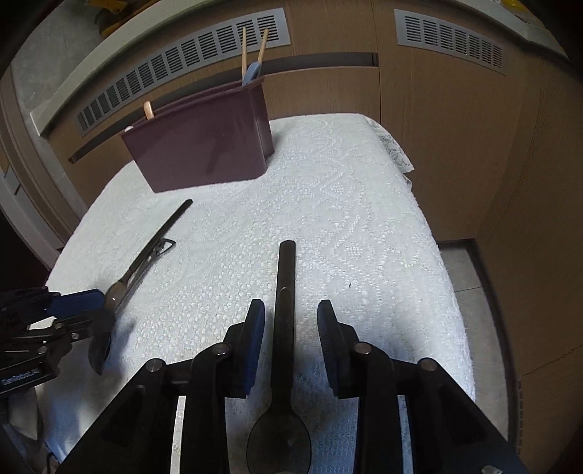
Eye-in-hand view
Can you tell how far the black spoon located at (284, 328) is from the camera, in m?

0.125

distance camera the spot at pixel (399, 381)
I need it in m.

0.060

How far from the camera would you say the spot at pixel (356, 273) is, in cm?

14.6

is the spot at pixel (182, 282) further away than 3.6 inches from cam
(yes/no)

yes

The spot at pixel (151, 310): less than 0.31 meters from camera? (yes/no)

yes

